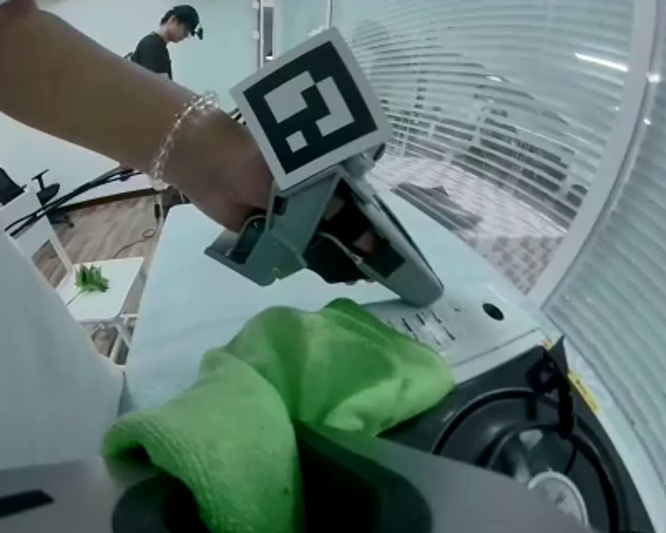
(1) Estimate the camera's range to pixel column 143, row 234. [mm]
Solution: About 1906 millimetres
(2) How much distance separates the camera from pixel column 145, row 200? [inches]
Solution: About 100.4 inches
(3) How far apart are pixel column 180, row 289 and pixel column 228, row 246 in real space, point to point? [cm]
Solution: About 16.5 centimetres
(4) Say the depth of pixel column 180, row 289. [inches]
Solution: About 11.4 inches
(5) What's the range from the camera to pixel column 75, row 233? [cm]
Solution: About 186.0 centimetres
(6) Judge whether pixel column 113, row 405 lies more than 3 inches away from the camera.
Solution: Yes
